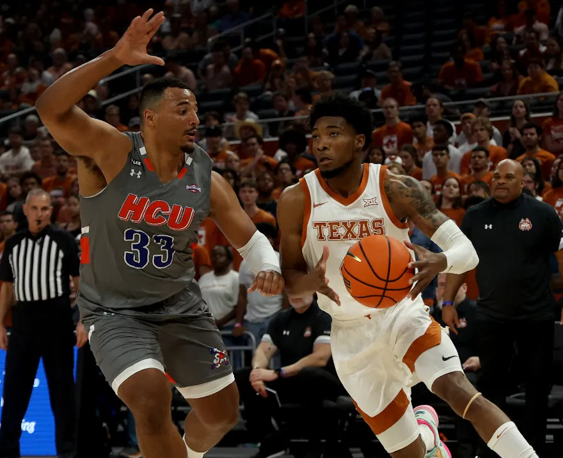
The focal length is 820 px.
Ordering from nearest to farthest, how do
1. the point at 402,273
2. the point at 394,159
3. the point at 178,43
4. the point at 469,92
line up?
the point at 402,273, the point at 394,159, the point at 469,92, the point at 178,43

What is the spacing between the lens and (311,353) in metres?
7.38

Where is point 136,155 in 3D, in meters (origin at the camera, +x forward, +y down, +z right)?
(4.60, -0.41, -0.81)

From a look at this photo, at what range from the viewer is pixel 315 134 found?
15.8 feet

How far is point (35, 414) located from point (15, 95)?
10.2 metres

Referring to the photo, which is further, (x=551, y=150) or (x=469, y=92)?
(x=469, y=92)

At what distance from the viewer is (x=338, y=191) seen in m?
4.81

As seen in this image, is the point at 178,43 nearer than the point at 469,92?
No

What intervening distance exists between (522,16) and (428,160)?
5.02 metres

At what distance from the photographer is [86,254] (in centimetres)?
461

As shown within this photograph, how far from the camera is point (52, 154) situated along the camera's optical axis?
13.1 metres

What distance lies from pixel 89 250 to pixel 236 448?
4198mm

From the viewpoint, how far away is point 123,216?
4.45m

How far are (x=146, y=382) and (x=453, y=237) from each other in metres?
1.84

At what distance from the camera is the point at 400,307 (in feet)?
15.3

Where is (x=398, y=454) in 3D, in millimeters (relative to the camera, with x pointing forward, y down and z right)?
(4766, 1302, 679)

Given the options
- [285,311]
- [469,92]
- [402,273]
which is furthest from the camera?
[469,92]

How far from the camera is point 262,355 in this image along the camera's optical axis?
7.41 m

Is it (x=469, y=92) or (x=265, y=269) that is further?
(x=469, y=92)

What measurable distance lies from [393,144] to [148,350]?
281 inches

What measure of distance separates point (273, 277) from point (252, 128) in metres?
7.67

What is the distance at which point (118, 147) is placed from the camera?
14.8 feet

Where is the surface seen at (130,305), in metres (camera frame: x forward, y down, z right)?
(4.48, 0.41, -0.82)
